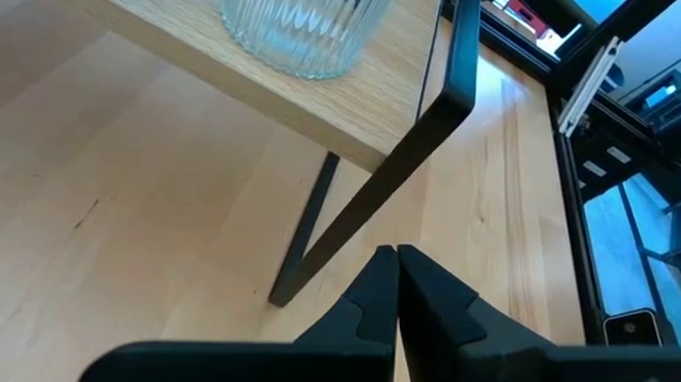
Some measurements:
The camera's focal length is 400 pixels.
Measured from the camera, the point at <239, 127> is 30.7cm away.
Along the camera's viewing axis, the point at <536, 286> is 35.9cm out.
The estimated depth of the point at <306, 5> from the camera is 12.6cm.
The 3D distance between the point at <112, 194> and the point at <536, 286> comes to 34.7cm.
